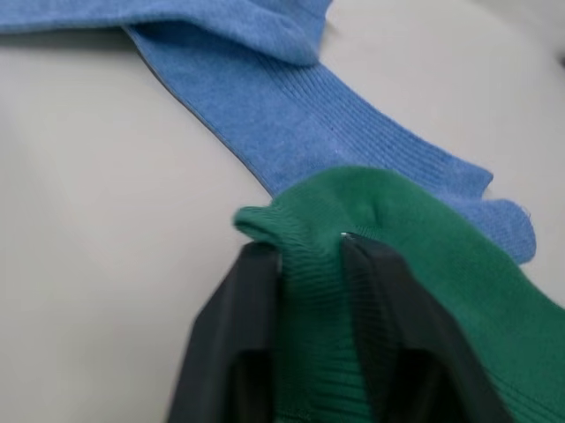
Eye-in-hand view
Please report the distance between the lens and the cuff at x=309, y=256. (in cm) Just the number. 8.7
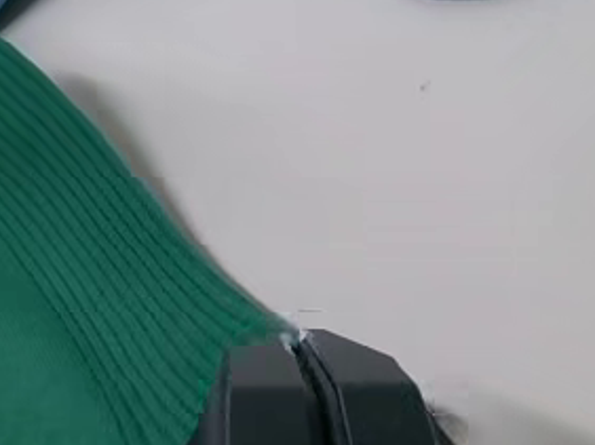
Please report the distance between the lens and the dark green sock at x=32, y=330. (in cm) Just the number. 18.2
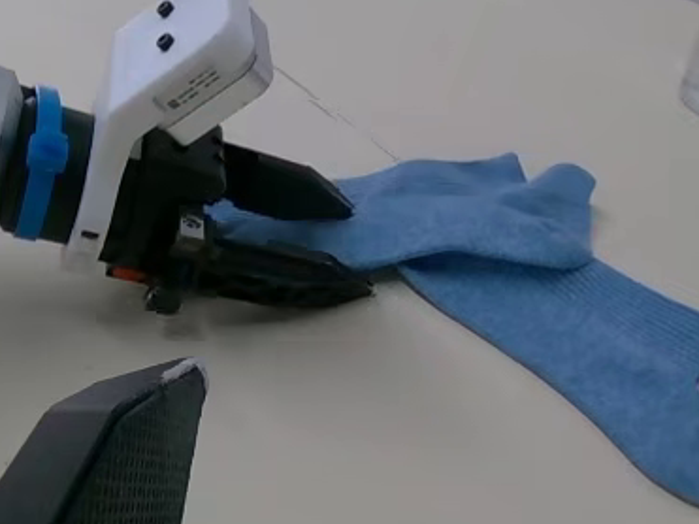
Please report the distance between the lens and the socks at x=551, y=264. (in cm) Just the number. 32.4
